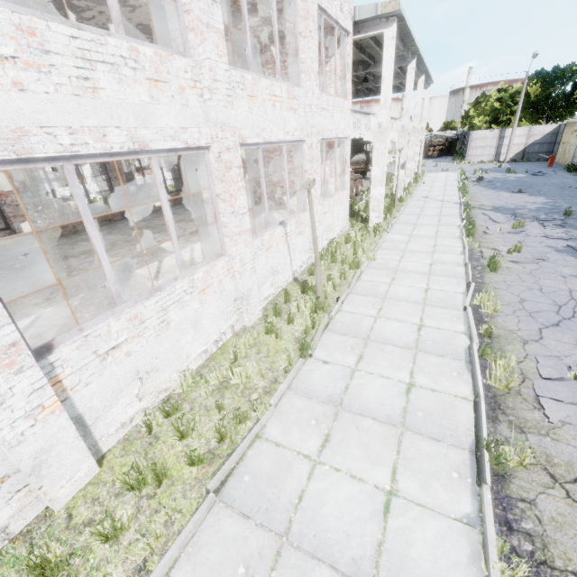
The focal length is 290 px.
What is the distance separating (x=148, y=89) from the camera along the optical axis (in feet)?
13.8

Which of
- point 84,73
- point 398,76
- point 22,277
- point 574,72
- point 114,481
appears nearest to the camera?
point 84,73

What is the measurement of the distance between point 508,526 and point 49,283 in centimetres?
1023

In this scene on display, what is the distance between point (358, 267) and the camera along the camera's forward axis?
32.1 ft

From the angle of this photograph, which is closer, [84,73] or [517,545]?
[517,545]

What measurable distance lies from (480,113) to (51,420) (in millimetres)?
56673

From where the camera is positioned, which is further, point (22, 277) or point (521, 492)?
point (22, 277)

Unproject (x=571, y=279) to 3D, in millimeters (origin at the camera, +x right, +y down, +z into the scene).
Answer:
(8036, -269, 8203)

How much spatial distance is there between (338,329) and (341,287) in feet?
7.36

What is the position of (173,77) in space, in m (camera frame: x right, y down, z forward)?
(-1.81, -3.34, 4.55)

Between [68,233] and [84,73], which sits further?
[68,233]

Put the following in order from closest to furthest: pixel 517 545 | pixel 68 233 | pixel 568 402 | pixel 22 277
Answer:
1. pixel 517 545
2. pixel 568 402
3. pixel 22 277
4. pixel 68 233

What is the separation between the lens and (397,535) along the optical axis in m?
3.23

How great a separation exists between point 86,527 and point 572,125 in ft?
145

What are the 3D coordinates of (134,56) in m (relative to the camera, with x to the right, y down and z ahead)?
(-2.12, -3.20, 3.98)

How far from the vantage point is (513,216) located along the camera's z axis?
14.0m

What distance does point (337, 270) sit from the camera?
959 centimetres

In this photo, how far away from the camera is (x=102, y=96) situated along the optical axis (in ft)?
12.1

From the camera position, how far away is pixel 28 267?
29.4ft

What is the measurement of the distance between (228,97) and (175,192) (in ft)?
44.1

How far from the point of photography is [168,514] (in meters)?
3.54

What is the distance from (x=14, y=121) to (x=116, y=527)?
4.63 metres

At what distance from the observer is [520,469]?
12.4 feet
